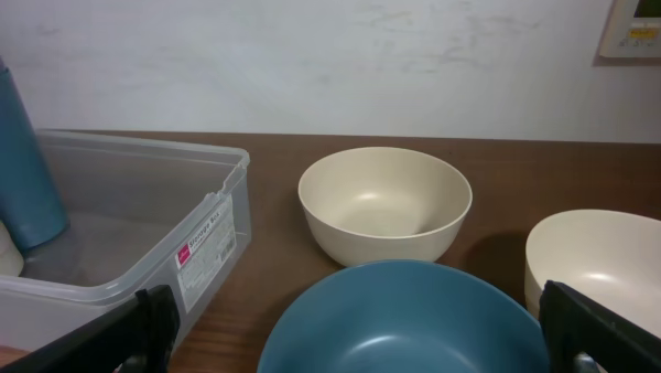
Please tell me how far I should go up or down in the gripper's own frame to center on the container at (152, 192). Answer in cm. Down by 10.4 cm
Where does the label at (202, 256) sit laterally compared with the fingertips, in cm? Left by 11.2 cm
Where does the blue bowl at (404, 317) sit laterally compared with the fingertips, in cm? Right by 4.0 cm
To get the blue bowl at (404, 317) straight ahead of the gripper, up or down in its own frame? Down
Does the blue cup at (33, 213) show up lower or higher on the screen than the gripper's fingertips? Higher
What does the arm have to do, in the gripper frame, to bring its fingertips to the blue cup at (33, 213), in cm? Left by 32.3 cm, down by 11.6 cm, forward by 23.7 cm
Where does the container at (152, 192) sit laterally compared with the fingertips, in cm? Left by 21.0 cm
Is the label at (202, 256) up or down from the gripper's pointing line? Down
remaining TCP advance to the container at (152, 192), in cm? About 26.1 cm
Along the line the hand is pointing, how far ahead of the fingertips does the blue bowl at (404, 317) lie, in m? About 0.124 m
